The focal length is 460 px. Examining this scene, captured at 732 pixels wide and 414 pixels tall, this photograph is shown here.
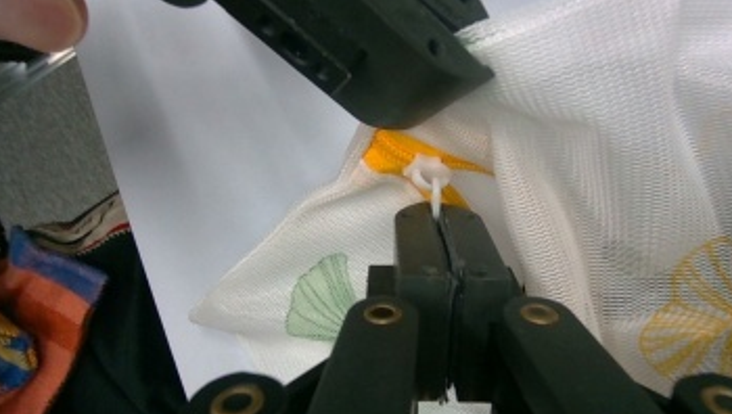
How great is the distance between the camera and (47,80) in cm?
121.4

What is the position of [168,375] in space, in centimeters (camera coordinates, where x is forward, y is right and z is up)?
(22.1, -9.4, -8.0)

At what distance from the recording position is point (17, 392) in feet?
0.69

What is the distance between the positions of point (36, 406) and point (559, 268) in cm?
23.5

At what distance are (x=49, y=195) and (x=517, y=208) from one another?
1271mm

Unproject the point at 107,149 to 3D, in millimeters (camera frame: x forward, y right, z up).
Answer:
(194, -106, 24)

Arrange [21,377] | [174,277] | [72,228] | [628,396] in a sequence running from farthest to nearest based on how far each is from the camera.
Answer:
[72,228], [21,377], [174,277], [628,396]

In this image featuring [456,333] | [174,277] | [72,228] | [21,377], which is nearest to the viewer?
[456,333]

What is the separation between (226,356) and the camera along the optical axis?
0.507 feet

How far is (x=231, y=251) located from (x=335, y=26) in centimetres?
11.3

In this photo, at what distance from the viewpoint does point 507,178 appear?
105mm

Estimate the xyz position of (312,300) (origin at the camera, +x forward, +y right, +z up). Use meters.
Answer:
(0.141, -0.016, -0.029)

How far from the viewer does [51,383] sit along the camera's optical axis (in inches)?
8.40

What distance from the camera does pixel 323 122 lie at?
167 mm

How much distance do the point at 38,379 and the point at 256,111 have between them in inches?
6.30

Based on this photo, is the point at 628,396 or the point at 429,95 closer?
the point at 628,396

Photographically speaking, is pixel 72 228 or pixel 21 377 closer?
pixel 21 377

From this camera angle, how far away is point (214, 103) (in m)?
0.18

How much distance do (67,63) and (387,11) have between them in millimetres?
1411

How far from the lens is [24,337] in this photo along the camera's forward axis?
0.21 m

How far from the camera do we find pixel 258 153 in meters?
0.17

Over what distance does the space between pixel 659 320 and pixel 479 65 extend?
0.09 meters

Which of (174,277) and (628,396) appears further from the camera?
(174,277)
